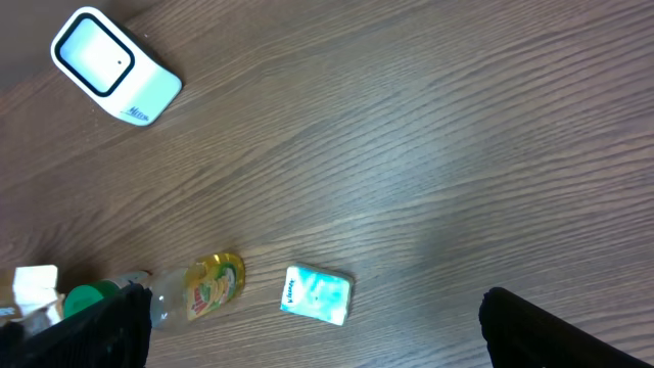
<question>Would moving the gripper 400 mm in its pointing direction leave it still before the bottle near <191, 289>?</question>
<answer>no</answer>
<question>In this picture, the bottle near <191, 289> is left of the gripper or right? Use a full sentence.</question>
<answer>With the gripper as reference, the bottle near <191, 289> sits to the left.</answer>
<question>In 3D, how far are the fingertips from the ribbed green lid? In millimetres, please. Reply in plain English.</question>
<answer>Straight-line range from the fingertips to the ribbed green lid: 403 mm.</answer>
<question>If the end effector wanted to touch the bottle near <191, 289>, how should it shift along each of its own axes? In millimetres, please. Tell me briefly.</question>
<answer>It's 130 mm left, 157 mm down and 176 mm forward.</answer>
